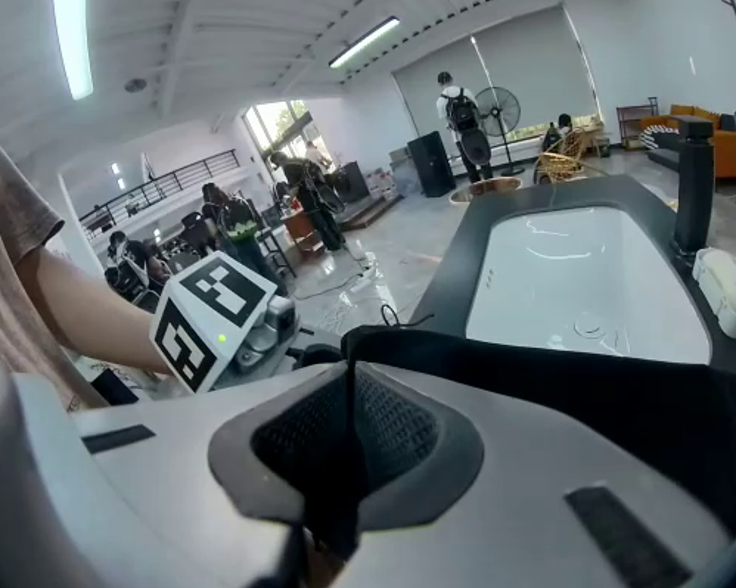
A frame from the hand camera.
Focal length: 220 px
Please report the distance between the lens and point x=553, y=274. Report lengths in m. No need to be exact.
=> 0.3 metres
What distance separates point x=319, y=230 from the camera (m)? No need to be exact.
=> 3.1 metres
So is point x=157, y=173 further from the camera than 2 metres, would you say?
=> Yes
